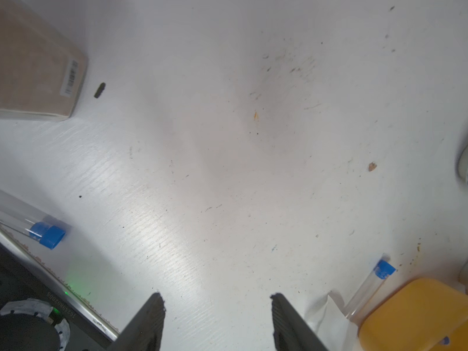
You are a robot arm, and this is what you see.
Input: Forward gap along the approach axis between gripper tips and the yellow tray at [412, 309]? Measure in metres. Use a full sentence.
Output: The forward distance from the fingertips along the approach axis to the yellow tray at [412, 309] is 0.102 metres.
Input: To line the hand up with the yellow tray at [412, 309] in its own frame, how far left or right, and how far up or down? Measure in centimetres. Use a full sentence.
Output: The in-plane displacement from the gripper axis to the yellow tray at [412, 309] amounts to 27.8 centimetres to the right and 16.8 centimetres down.
